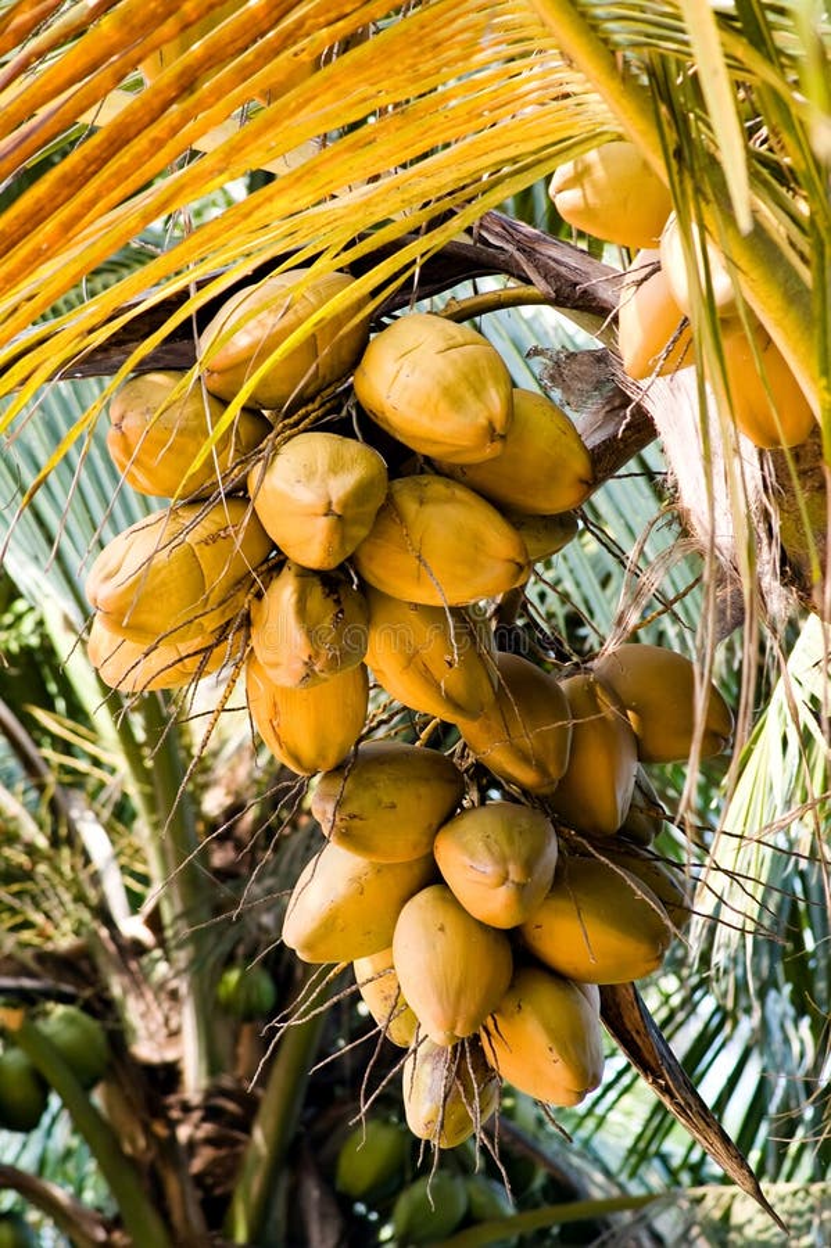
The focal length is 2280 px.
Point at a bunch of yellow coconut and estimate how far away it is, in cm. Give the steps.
Pixel: (398, 610)
Opposite edges: (246, 291), (586, 1089)
Size in pixels = √((586 − 246)² + (1089 − 291)²) = 867 px
Actual size ≈ 99.0 cm
Distance from the camera = focal length × actual size ÷ size in pixels = 2280 × 99.0 ÷ 867 = 260.3 cm
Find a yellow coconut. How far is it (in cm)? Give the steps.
Pixel: (179, 572)
Opposite edges: (99, 610), (264, 530)
Size in pixels = √((264 − 99)² + (610 − 530)²) = 183 px
Actual size ≈ 20.4 cm
Distance from the camera = focal length × actual size ÷ size in pixels = 2280 × 20.4 ÷ 183 = 254.2 cm
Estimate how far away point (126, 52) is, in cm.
192.8
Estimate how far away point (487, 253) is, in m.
2.647
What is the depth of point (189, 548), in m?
2.518
